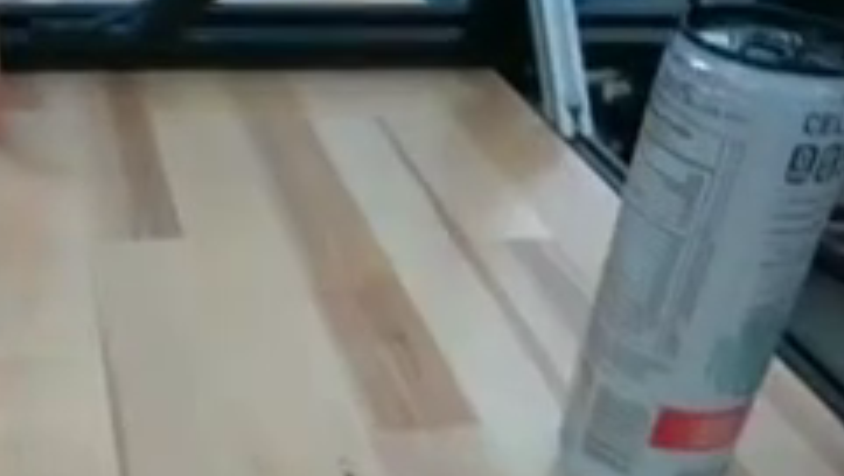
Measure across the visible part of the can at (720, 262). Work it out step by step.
Real size ≈ 5.4 cm
Edge pixels: (617, 228), (800, 288)
Size in pixels = sqrt((800 - 617)^2 + (288 - 228)^2) = 193 px
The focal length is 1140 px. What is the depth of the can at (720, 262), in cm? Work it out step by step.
Depth = focal length * real size / size in pixels = 1140 * 5.4 / 193 = 31.9 cm
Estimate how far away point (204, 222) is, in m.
0.521
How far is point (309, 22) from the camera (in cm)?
70.7
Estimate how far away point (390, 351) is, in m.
0.447
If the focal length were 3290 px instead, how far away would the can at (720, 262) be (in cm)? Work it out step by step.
Depth = focal length * real size / size in pixels = 3290 * 5.4 / 193 = 92.1 cm
